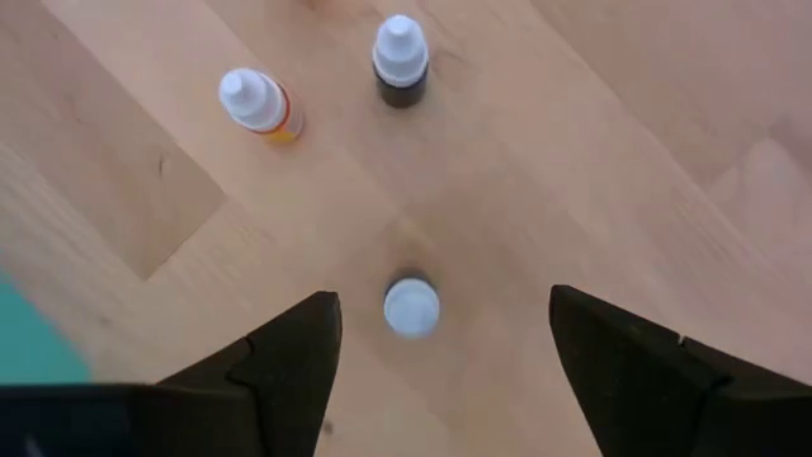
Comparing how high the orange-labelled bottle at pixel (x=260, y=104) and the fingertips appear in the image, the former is higher.
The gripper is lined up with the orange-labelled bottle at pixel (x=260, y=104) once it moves 2.1 inches to the left and 1.9 inches up.
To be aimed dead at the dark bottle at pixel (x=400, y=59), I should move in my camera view up.
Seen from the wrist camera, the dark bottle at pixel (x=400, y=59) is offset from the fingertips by 0.5 inches to the left.
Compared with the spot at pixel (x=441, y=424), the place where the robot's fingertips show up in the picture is higher.
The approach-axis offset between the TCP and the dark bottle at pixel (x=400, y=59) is 1.4 inches.
